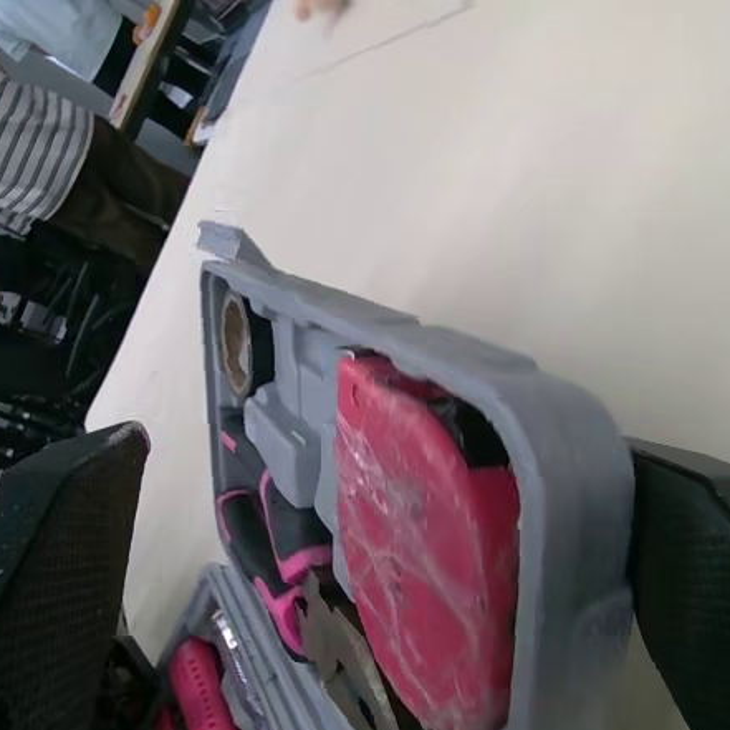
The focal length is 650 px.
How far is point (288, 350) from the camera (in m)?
0.153
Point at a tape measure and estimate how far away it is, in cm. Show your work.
Position in the image: (234, 345)
Edges: (244, 301), (250, 393)
Span in the image = √((250 - 244)² + (393 - 301)²) = 92 px
True span ≈ 2.5 cm
Depth = focal length · true span / span in the image = 650 · 2.5 / 92 = 17.7 cm
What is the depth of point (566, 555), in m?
0.072
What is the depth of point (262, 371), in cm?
16.7
